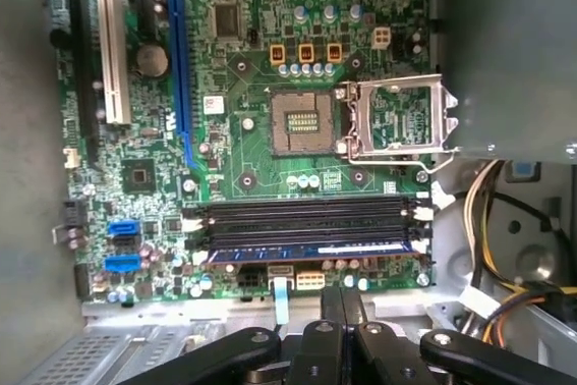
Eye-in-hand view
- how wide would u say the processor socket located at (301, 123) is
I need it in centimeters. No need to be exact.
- 4 cm.
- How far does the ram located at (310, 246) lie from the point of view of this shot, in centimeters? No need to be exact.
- 27 cm.
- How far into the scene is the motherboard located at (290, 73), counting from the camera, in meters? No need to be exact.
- 0.26 m.
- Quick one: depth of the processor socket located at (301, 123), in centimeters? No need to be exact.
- 27 cm.
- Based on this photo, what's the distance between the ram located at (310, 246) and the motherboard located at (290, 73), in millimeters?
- 115 mm.
